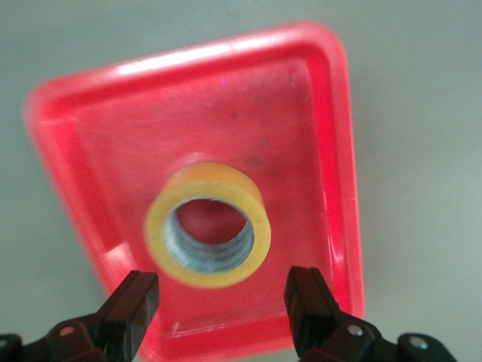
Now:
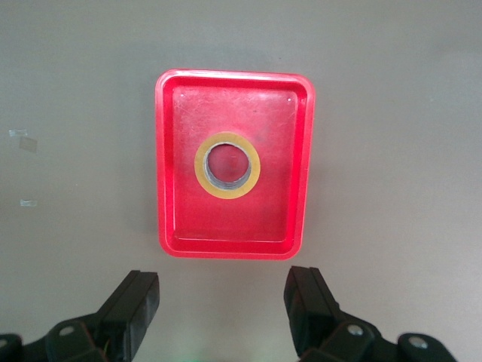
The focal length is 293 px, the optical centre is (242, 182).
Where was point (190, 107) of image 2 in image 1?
[115, 139]
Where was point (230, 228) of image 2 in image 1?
[245, 304]
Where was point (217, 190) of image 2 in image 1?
[204, 277]
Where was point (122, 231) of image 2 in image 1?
hidden
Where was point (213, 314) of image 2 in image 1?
out of view
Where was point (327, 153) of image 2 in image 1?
[381, 154]
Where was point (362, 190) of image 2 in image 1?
[451, 198]
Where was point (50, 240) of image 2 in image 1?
out of view
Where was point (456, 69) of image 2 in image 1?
out of view
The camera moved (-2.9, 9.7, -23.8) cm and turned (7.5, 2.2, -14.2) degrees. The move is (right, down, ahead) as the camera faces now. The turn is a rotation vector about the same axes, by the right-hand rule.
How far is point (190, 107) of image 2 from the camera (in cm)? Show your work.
In image 1: (115, 139)
Lens distortion: small
Without the rotation = (115, 139) rotated by (-7.5, -2.2, 14.2) degrees = (114, 146)
Shift in x = 114 - 190 = -76 px
Pixels from centre = 114 - 242 = -128 px
Depth = (focal length * move right - pixels from centre * move ahead) / shift = (293 * (-2.9) - (-128) * (-23.8)) / (-76) = (-849.7 - 3046.4) / (-76) = -3896.1 / (-76) = 51.3 cm
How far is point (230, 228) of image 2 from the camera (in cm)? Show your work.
In image 1: (245, 304)
Lens distortion: small
Without the rotation = (245, 304) rotated by (-7.5, -2.2, 14.2) degrees = (197, 347)
Shift in y = 347 - 228 = 119 px
Pixels from centre = 347 - 182 = 165 px
Depth = (focal length * move down - pixels from centre * move ahead) / shift = (293 * 9.7 - 165 * (-23.8)) / 119 = (2842.1 - (-3927)) / 119 = 6769.1 / 119 = 56.9 cm
